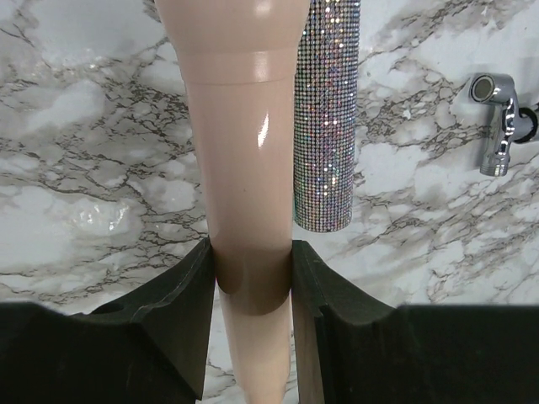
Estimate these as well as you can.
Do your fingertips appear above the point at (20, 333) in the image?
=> Yes.
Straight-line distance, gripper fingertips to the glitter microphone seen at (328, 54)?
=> 10.5 centimetres.
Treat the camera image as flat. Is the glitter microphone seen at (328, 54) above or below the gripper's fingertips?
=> Above.
